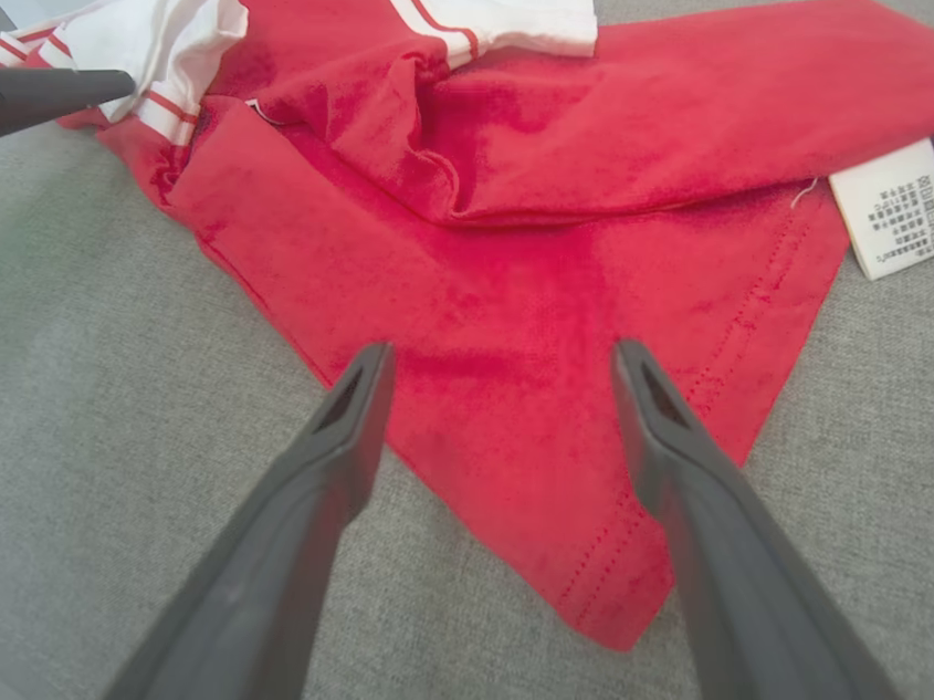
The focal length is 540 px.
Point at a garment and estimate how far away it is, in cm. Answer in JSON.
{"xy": [532, 202], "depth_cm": 16.1}
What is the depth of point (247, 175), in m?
0.18
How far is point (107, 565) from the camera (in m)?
0.15
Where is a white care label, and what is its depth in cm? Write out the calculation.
Position in the image: (896, 205)
Endpoints: (877, 158), (917, 263)
Apparent size = sqrt((917 - 877)^2 + (263 - 158)^2) = 112 px
Physical size: about 3.2 cm
Depth = focal length * physical size / apparent size = 540 * 3.2 / 112 = 15.4 cm
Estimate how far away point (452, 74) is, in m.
0.20
